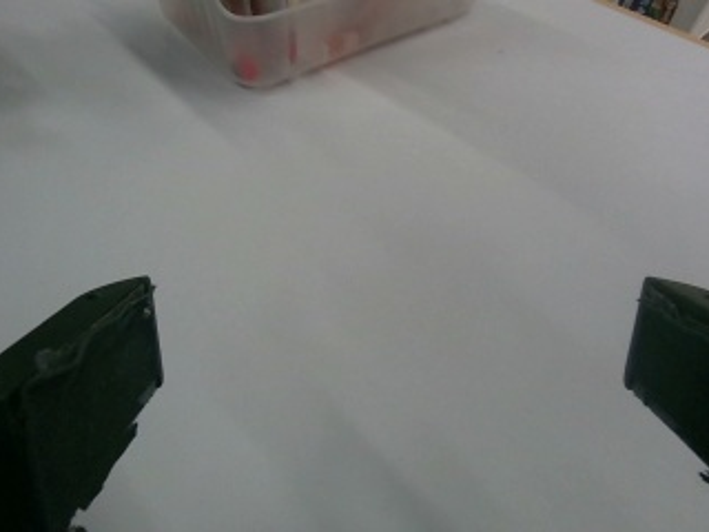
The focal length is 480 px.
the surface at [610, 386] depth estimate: 190 mm
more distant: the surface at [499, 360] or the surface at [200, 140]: the surface at [200, 140]
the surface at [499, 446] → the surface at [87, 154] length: 255 mm
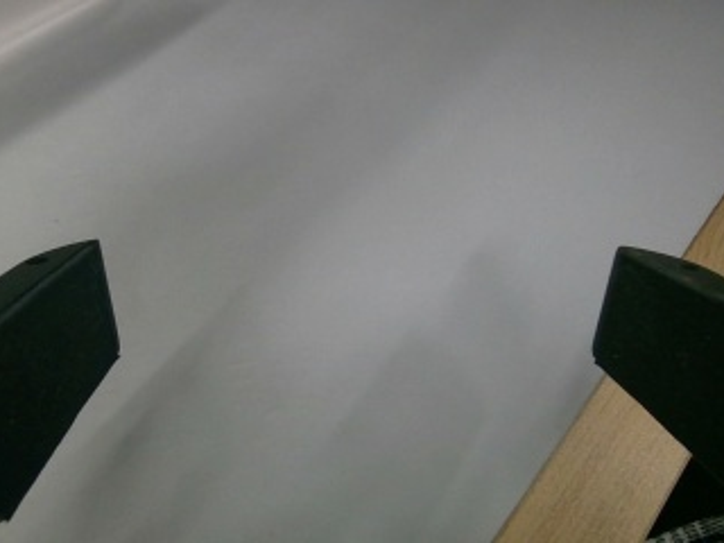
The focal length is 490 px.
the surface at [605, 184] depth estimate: 153 mm
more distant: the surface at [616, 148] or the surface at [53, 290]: the surface at [616, 148]
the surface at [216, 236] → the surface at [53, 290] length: 64 mm
